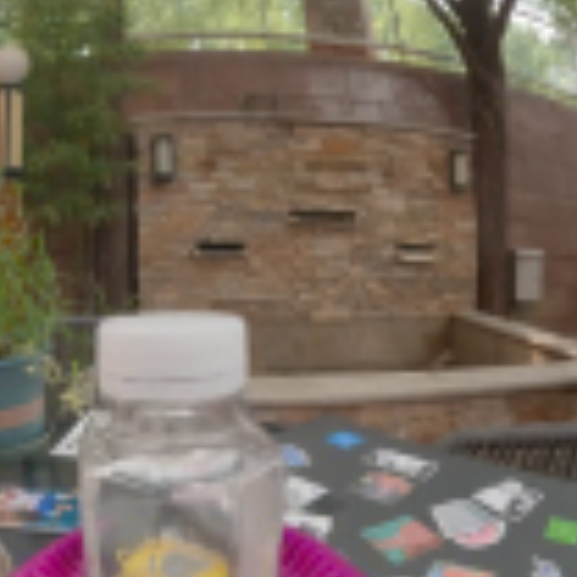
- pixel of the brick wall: (x=307, y=213)
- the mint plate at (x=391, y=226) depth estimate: no mint plate visible
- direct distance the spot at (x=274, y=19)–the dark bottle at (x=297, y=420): no dark bottle visible
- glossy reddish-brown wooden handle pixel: not in view
